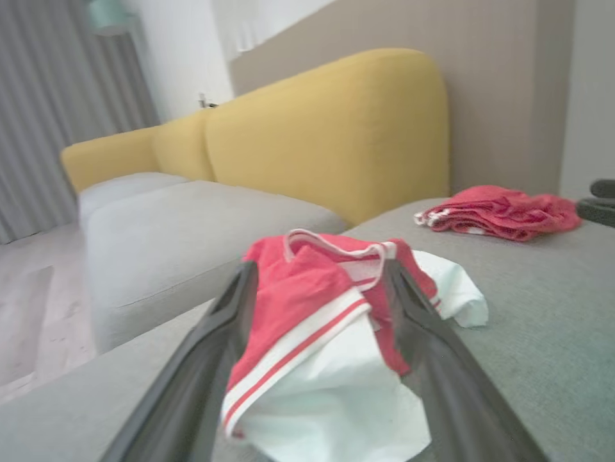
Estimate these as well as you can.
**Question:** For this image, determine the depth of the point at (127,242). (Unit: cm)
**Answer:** About 76.8cm

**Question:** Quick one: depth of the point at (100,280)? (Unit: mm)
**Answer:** About 617mm

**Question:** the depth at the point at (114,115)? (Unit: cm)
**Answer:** About 310.5cm

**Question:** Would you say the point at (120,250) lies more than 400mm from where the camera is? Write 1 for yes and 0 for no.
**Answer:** 1

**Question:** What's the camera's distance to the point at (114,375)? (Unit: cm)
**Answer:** About 29.2cm

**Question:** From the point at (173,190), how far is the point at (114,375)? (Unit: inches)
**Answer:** About 43.1in

